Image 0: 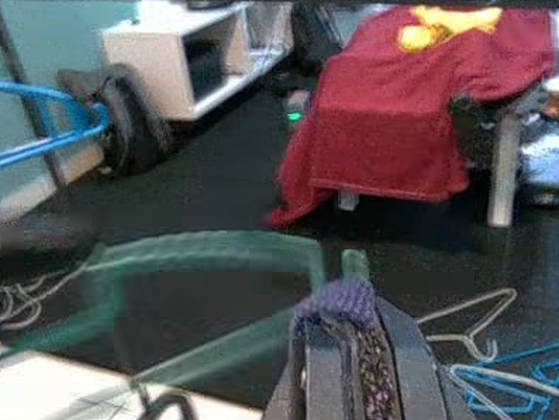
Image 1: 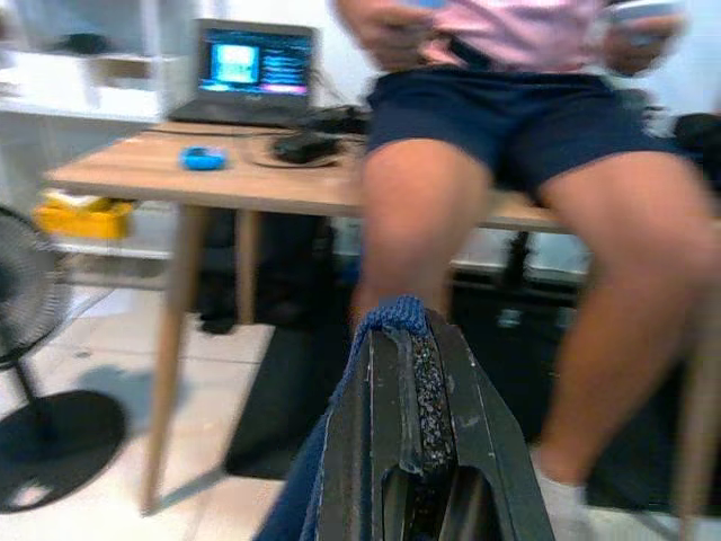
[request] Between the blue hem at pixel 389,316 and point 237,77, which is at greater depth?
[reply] point 237,77
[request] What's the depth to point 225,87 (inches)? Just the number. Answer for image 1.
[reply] 41.4
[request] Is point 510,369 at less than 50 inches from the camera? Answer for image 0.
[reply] Yes
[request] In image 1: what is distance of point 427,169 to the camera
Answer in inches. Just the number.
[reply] 20.9
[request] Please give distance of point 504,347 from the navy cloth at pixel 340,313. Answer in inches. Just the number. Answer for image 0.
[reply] 44.3
